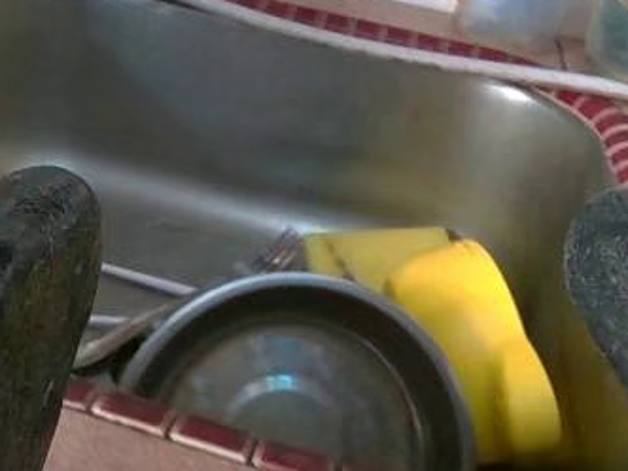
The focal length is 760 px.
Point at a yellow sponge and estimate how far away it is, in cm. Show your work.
Location: (453, 286)
Opposite edges: (426, 252), (540, 457)
Size in the image = √((540 − 426)² + (457 − 252)²) = 235 px
Real size ≈ 10.3 cm
Depth = focal length × real size ÷ size in the image = 760 × 10.3 ÷ 235 = 33.3 cm
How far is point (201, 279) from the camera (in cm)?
48.0
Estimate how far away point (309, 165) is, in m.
0.503
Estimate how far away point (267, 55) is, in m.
0.475
